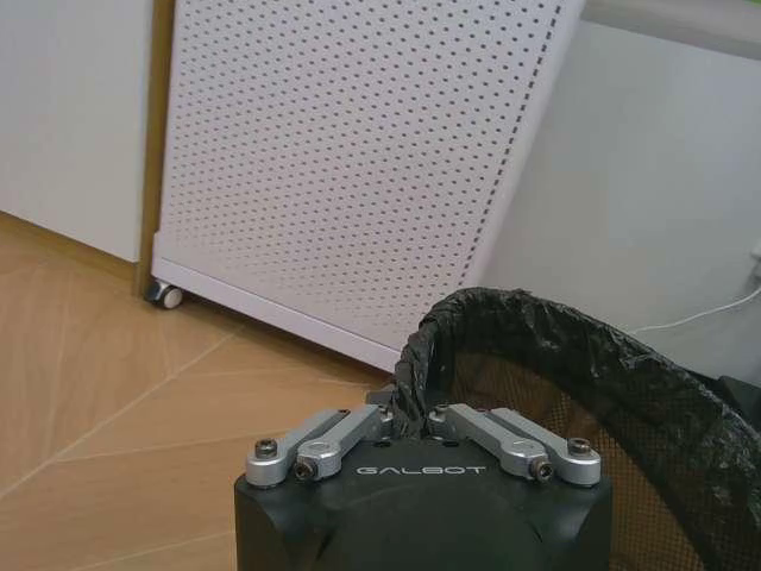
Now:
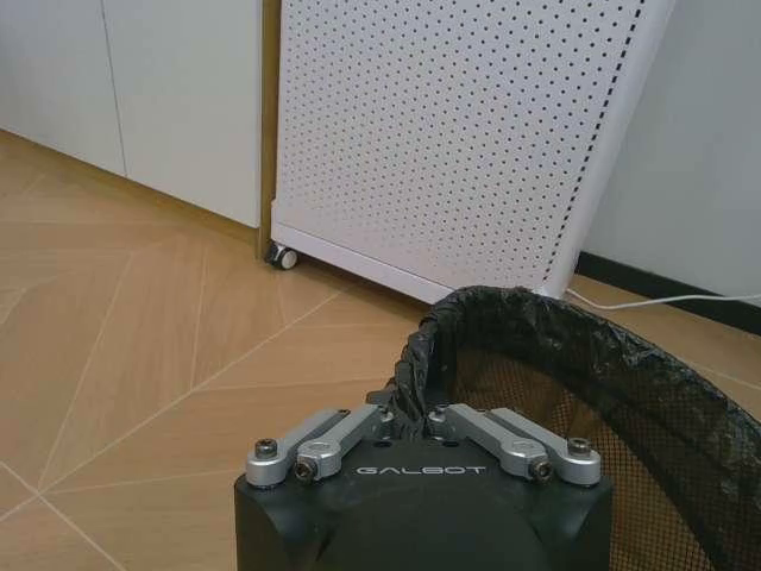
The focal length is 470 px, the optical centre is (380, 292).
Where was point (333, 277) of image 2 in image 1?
[223, 318]
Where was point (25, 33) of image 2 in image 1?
out of view
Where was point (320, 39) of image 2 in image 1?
[219, 69]
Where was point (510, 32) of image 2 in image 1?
[416, 87]
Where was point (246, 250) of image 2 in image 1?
[120, 286]
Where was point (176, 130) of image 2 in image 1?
[37, 146]
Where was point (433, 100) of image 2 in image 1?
[338, 143]
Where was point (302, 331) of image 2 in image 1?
[189, 380]
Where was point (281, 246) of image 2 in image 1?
[164, 284]
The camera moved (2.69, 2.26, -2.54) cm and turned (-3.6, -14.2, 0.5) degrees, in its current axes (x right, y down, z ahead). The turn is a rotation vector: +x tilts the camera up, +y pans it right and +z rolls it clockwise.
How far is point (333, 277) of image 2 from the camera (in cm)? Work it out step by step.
In image 1: (223, 318)
Lens distortion: small
With the camera's turn undone = (223, 318) rotated by (3.6, 14.2, -0.5) degrees = (345, 289)
Disparity in x = 345 - 333 = 12 px
Pixels from centre = 345 - 380 = -35 px
Depth = (focal length * move right - pixels from centre * move ahead) / disparity = (470 * 2.69 - (-35) * (-2.54)) / 12 = (1264.3 - 88.9) / 12 = 1175.4 / 12 = 98.0 cm
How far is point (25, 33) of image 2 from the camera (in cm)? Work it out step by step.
In image 1: out of view, so can't triangulate
Depth ~ 106.0 cm
